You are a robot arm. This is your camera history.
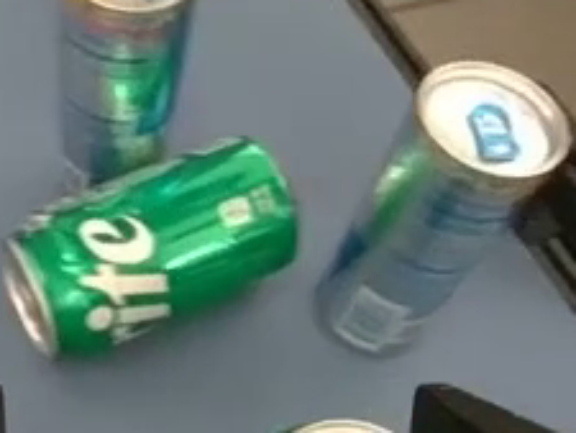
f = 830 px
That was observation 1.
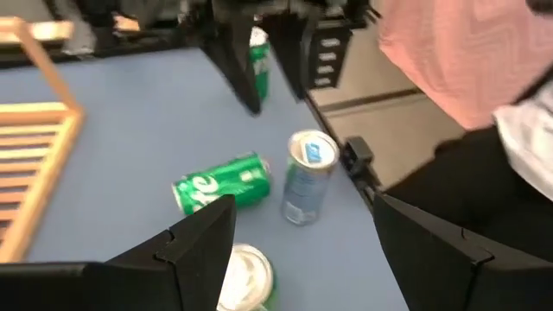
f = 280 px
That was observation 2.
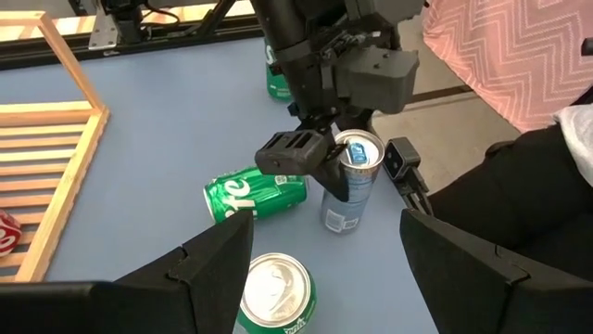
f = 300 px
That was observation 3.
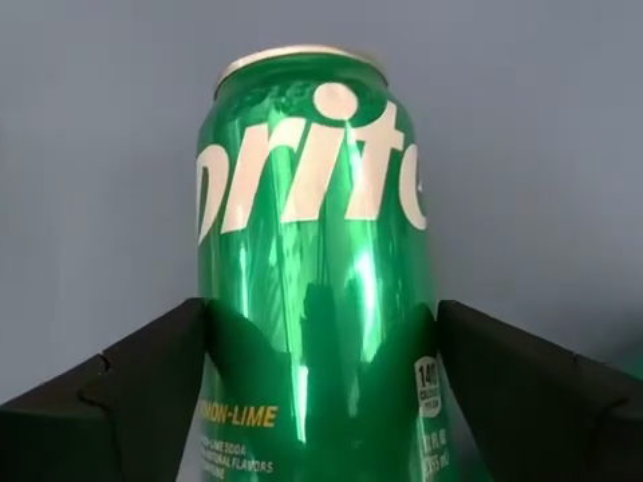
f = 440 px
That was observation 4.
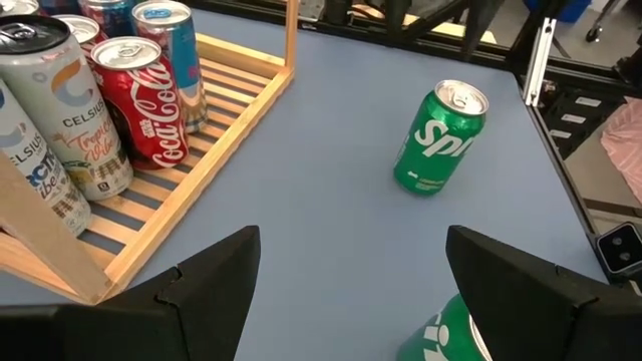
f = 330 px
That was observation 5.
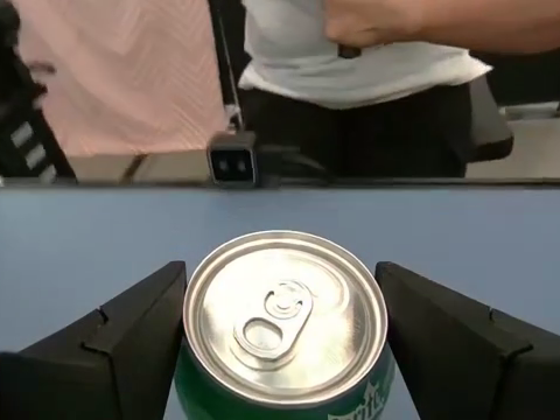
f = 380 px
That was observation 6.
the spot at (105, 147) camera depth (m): 1.975
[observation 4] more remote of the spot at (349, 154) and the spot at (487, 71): spot at (487, 71)
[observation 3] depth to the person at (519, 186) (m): 0.567
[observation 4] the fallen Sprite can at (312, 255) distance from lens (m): 0.091
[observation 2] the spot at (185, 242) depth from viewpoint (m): 0.067
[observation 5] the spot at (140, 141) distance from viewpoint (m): 0.318
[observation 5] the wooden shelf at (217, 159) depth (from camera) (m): 0.360
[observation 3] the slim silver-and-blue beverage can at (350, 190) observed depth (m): 0.315
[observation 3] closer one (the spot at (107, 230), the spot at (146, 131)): spot at (107, 230)
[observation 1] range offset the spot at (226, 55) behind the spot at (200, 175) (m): 0.148
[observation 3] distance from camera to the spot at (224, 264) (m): 0.077
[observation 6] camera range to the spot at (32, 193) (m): 0.421
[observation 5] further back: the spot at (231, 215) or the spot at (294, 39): spot at (294, 39)
